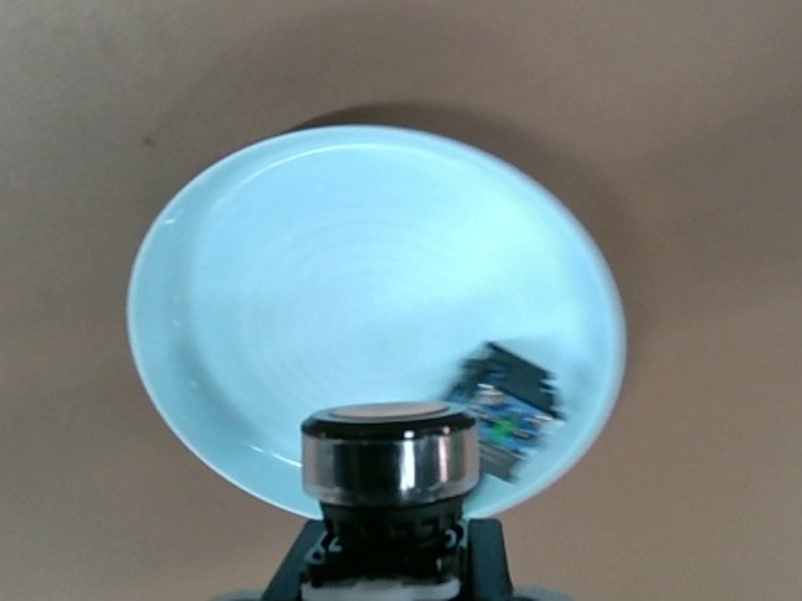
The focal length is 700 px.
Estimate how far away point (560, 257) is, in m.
0.251
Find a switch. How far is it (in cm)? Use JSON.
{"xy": [390, 478], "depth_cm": 12.5}
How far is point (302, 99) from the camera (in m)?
0.234
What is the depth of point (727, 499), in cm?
32.2
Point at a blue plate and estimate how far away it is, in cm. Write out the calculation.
Location: (278, 289)
Edge pixels: (128, 322), (625, 322)
Apparent span = 625 - 128 = 497 px
Real span ~ 18.5 cm
Distance = focal length * real span / apparent span = 700 * 18.5 / 497 = 26.1 cm
